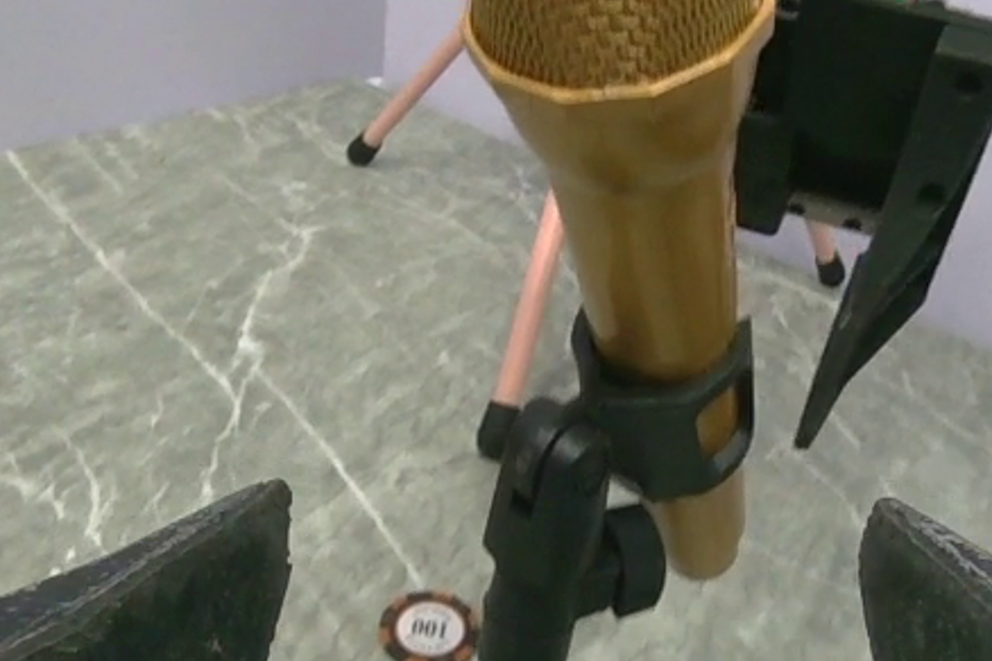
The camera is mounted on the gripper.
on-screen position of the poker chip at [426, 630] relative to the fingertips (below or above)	below
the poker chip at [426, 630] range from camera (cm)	39
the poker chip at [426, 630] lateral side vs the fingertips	left
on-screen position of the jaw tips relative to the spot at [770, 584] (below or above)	above
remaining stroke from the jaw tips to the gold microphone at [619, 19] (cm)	5
